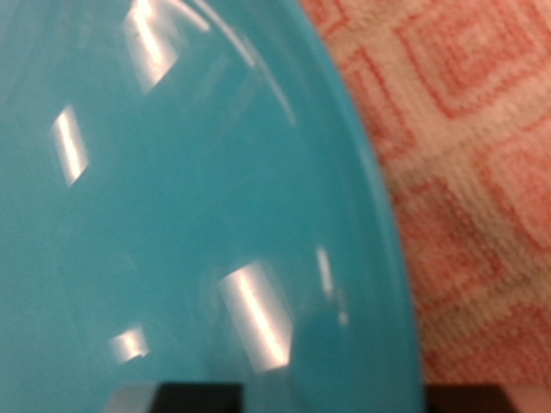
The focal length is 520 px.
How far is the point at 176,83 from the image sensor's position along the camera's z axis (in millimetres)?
95

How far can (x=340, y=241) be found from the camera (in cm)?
8.3

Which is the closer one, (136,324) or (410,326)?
(410,326)

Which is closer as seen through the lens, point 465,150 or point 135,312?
point 465,150

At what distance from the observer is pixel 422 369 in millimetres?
80

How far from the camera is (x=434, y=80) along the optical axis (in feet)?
0.253

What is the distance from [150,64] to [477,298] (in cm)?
6.9

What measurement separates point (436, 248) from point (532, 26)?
0.033m

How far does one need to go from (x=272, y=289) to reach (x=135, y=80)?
1.84 inches

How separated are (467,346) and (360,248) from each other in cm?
2.1

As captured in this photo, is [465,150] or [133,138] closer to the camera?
[465,150]

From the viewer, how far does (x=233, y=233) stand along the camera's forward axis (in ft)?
0.298

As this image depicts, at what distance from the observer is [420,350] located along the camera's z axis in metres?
0.080

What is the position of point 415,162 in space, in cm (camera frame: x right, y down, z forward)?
(2.0, -0.6, 7.9)

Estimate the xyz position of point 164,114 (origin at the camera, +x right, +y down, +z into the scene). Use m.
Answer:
(-0.022, -0.017, 0.096)

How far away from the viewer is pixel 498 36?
73 mm

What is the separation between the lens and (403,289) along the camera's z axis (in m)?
0.080

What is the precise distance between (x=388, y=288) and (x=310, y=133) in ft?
0.089

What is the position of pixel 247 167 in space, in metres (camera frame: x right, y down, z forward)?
(-0.006, -0.006, 0.089)

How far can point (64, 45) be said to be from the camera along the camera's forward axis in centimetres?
10.6

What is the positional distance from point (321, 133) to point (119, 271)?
48 millimetres
